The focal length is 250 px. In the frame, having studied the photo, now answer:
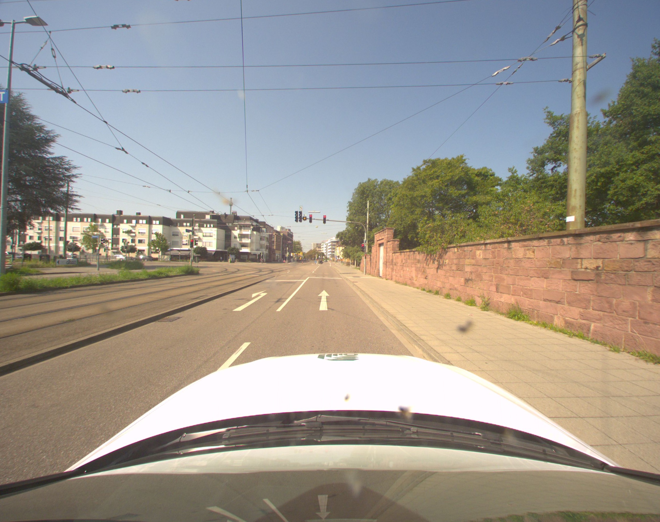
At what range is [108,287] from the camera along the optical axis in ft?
38.1

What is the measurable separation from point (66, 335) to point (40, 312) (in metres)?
3.15

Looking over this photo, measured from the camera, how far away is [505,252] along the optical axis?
20.8ft

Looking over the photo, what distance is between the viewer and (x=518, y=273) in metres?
5.86

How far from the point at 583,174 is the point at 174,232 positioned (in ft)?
285

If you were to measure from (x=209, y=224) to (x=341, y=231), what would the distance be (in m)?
54.0

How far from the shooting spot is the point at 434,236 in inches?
401

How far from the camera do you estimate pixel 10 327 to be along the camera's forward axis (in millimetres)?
5081

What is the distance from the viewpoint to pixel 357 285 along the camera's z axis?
13507mm

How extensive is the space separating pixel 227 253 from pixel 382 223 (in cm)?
5521

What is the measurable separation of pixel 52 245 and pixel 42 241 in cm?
262

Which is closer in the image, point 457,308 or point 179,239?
point 457,308

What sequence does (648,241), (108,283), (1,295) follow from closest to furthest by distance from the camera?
(648,241), (1,295), (108,283)

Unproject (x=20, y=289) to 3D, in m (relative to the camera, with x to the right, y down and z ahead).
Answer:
(-11.72, 1.09, 9.22)

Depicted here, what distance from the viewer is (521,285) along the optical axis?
19.0 feet

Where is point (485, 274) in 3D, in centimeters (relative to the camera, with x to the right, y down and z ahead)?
(434, 44, 708)

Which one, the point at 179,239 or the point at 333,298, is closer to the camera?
the point at 333,298

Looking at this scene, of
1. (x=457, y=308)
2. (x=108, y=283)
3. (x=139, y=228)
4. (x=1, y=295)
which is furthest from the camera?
(x=139, y=228)

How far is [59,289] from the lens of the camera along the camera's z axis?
33.7ft

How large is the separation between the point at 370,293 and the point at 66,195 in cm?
4282

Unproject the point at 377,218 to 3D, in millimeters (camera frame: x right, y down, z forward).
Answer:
(6436, -6053, 37299)

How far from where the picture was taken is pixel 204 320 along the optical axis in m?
6.28

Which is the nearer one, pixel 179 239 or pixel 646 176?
pixel 646 176
